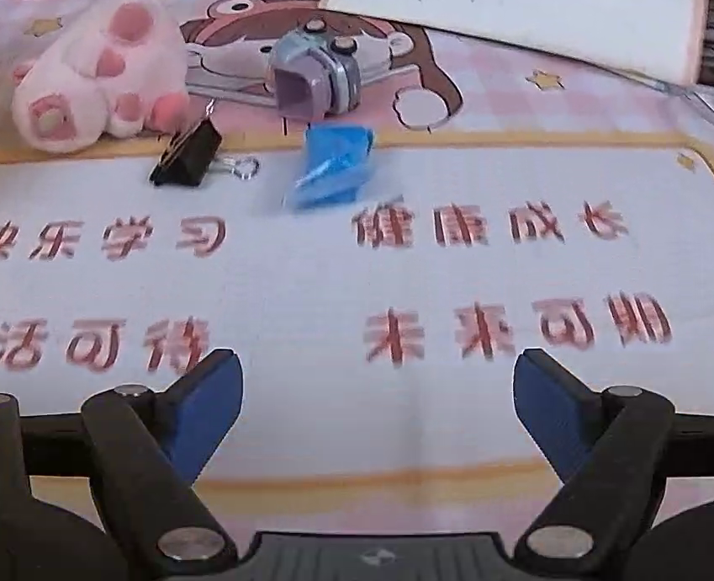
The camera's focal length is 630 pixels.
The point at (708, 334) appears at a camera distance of 24.7 cm.
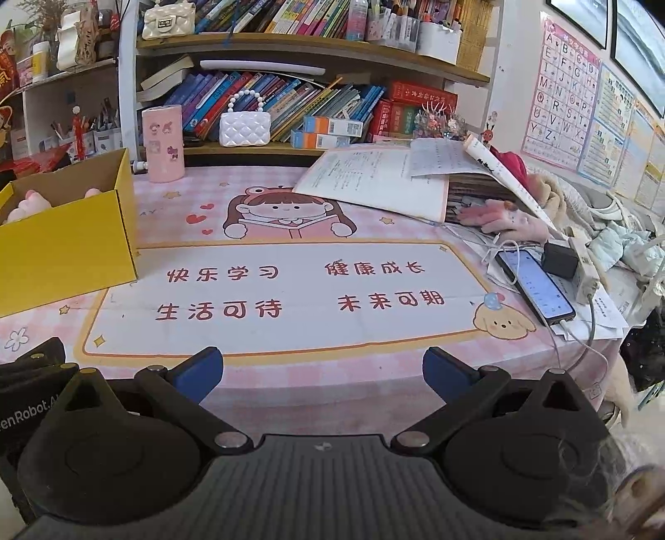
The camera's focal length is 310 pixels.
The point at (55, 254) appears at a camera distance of 24.3 cm.
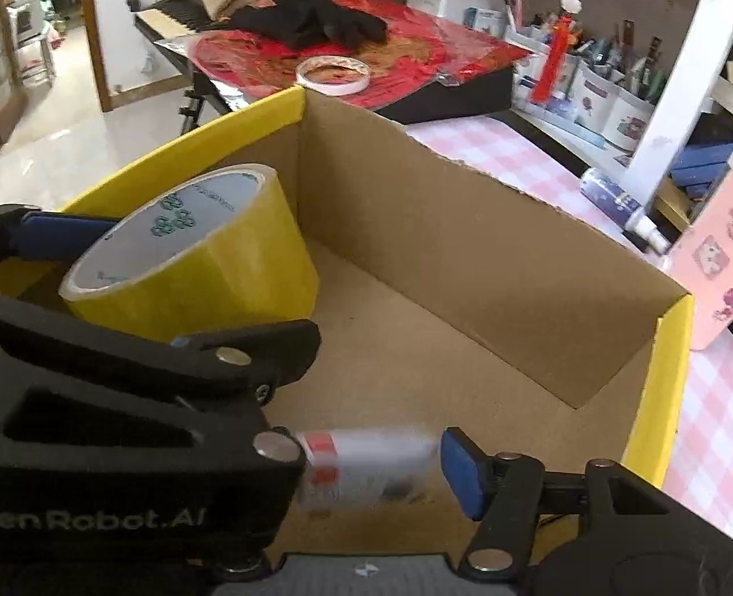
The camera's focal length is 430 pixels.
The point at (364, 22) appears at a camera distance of 46.7 cm.
